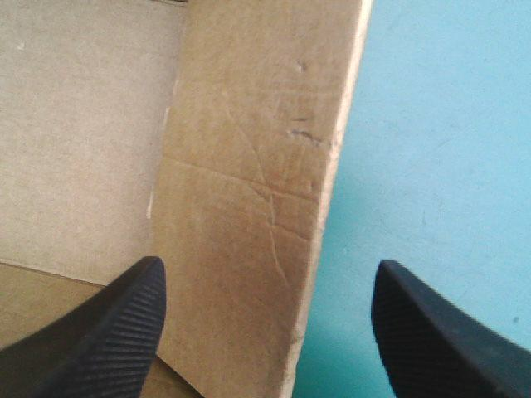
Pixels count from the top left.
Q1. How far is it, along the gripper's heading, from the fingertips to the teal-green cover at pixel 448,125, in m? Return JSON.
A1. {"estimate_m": 0.117}

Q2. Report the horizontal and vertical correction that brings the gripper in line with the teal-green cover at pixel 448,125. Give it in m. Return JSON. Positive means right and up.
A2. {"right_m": 0.098, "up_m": 0.022}

